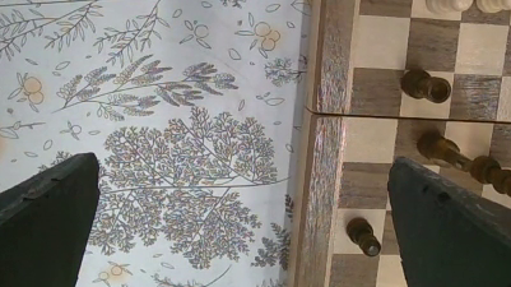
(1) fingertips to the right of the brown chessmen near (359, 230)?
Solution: No
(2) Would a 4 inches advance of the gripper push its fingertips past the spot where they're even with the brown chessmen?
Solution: Yes
